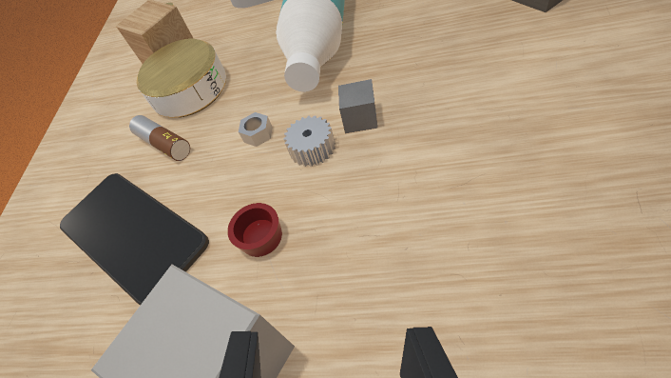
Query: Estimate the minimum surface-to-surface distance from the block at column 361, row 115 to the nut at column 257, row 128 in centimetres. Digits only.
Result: 6.6
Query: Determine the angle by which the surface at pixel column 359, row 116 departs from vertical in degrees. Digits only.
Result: 0
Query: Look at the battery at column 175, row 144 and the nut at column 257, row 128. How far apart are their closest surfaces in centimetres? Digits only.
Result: 5.0
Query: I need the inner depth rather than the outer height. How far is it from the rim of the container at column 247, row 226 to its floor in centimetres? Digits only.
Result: 1.3
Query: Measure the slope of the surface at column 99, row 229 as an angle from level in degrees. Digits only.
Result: 0
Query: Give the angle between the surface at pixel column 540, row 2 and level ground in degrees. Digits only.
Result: 90
